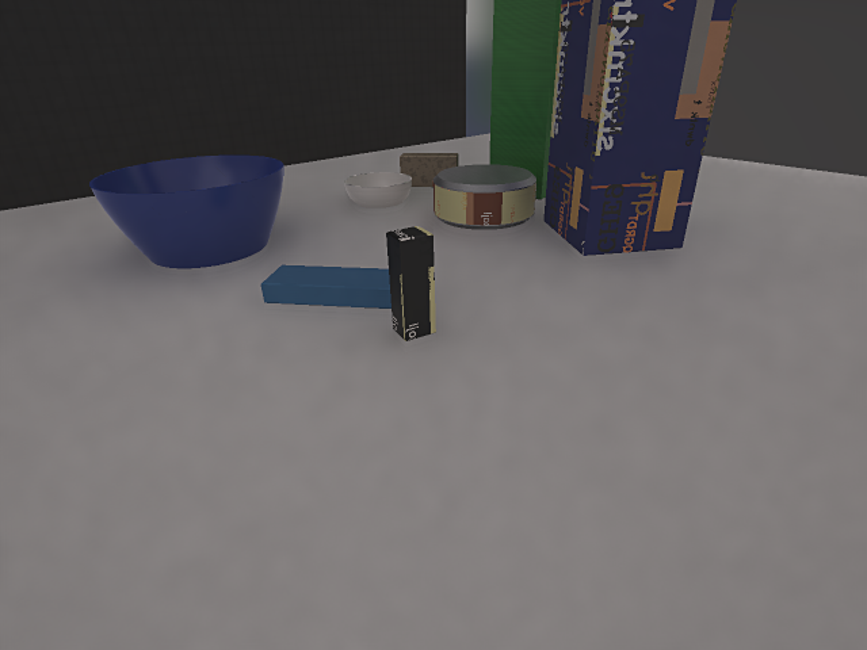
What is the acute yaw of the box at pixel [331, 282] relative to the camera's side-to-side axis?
9 degrees

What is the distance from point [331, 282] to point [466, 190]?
15 cm

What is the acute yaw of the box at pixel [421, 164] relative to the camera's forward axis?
81 degrees

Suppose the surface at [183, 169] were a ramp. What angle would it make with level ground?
77 degrees

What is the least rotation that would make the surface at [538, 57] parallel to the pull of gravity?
0 degrees

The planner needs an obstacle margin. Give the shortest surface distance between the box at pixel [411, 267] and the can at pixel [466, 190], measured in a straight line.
15 cm

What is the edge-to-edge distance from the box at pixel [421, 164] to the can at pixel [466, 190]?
6 cm

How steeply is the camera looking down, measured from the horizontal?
29 degrees

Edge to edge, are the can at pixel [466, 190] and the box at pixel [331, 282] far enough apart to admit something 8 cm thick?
yes

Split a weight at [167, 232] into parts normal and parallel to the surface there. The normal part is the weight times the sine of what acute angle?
21 degrees

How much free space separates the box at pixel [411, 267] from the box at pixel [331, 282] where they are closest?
2 cm

